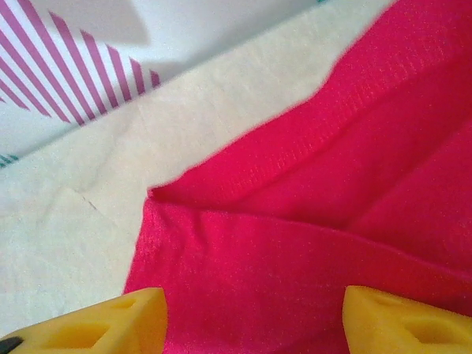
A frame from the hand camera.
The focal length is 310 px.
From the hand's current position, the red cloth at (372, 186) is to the right.
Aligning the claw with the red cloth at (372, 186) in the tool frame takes 38 millimetres right and 28 millimetres up.
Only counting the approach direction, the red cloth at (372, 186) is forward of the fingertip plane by 22 millimetres.
